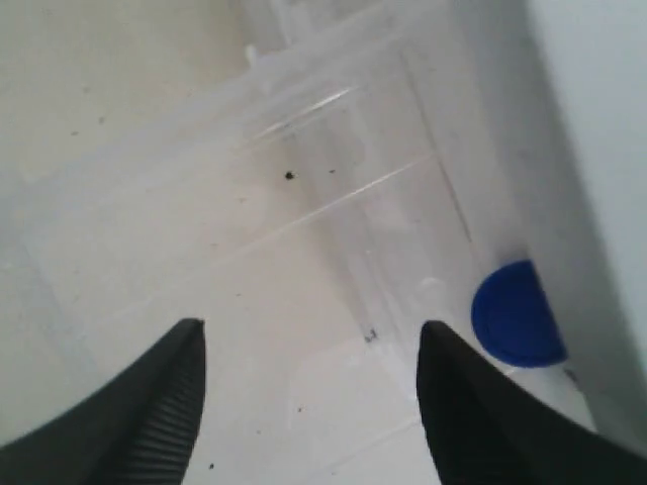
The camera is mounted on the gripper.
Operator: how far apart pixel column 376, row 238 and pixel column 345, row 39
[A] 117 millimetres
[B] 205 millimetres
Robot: [A]
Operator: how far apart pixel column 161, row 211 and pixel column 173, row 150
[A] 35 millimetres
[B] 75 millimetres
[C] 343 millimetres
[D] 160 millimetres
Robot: [A]
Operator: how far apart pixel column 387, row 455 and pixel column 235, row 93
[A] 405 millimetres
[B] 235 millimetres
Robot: [B]
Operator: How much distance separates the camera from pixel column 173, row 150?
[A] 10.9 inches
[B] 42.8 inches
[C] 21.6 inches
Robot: [A]
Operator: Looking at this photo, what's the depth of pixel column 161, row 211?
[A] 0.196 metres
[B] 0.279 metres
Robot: [B]
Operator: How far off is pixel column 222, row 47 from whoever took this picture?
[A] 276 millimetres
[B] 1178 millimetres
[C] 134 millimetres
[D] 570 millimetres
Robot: [A]
